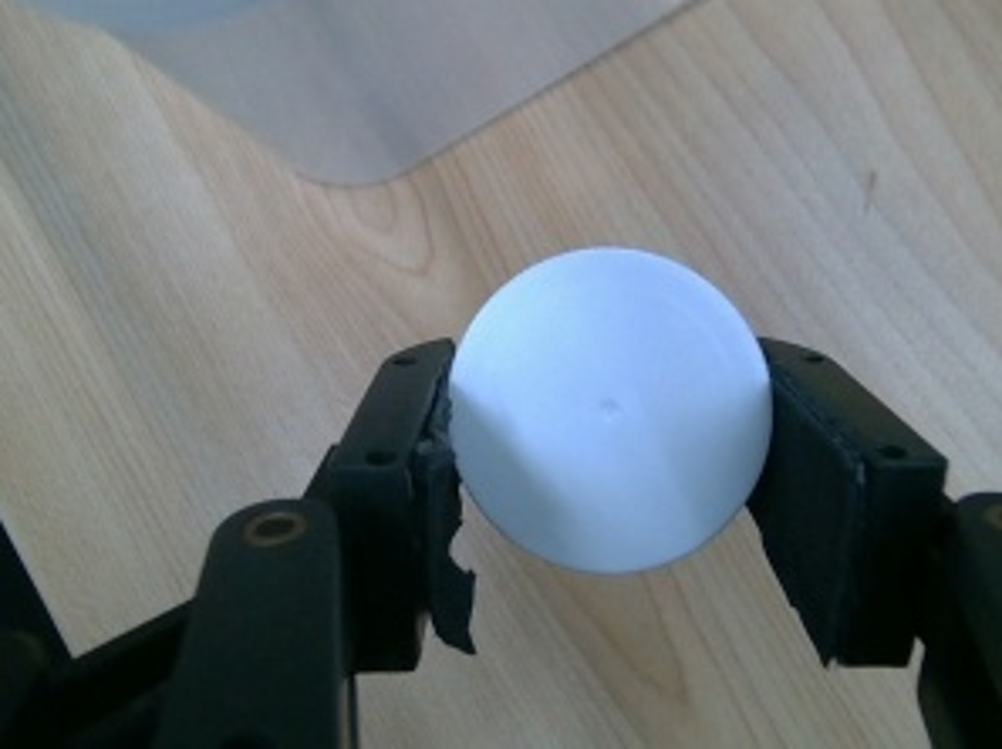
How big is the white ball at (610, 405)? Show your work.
Real span ≈ 3.9 cm
Edges: (610, 251), (610, 571)
Apparent span = 571 - 251 = 320 px
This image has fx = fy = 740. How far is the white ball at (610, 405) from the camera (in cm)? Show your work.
Depth = focal length × real span / apparent span = 740 × 3.9 / 320 = 9.0 cm
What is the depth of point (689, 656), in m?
0.166
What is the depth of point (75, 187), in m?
0.180
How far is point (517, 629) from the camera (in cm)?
16.7
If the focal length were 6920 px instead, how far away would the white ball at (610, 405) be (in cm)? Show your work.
Depth = focal length × real span / apparent span = 6920 × 3.9 / 320 = 84.3 cm
